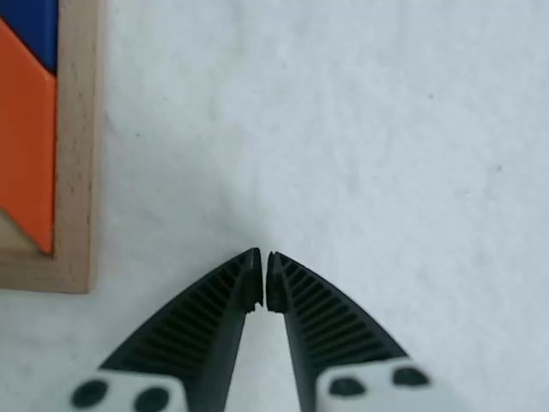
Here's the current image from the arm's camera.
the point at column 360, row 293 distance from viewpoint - 5.4in
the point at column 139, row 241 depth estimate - 4.9in
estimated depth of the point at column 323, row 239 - 5.2in
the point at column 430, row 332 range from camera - 5.5in
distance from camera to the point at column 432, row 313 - 5.5in
